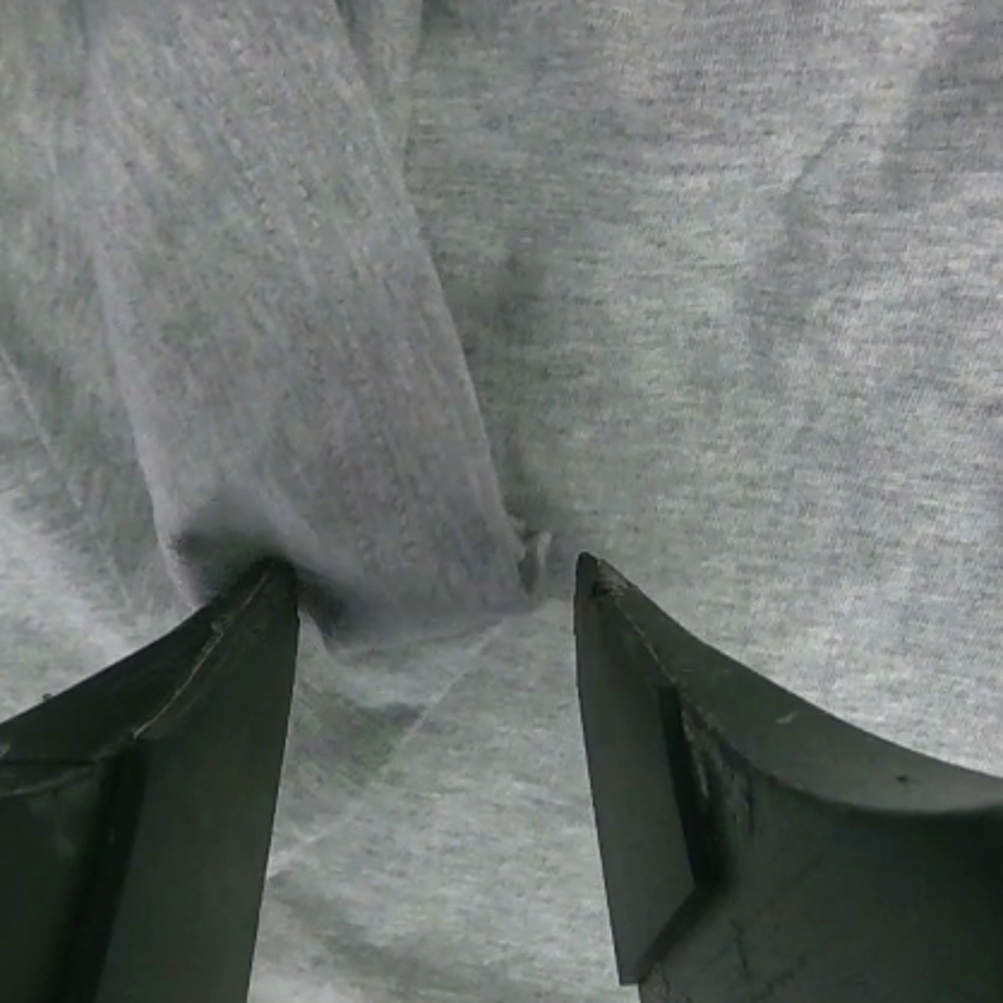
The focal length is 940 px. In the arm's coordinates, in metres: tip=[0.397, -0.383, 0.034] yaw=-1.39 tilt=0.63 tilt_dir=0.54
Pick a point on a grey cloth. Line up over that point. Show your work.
Grey cloth: pixel (421, 245)
Going straight down, the gripper lands at: (430, 585)
Gap right in the picture ≈ 0.000 m
Gap up in the picture ≈ 0.053 m
Picture right, in the arm's axes = (cos(yaw), sin(yaw)) = (cos(-1.39), sin(-1.39)) = (0.180, -0.984)
Picture up, in the arm's axes = (-sin(yaw), cos(yaw)) = (0.984, 0.180)
Move = gap right × picture right + gap up × picture up = 0.000 × (0.180, -0.984) + 0.053 × (0.984, 0.180) = (0.052, 0.010) m
Goal = tip + move = (0.397, -0.383) + (0.052, 0.010) = (0.449, -0.373) m
Length of the move = √(0.052² + 0.010²) = 0.053 m
Lined up already (within 0.02 m)? 0.053 ≥ 0.02, so no
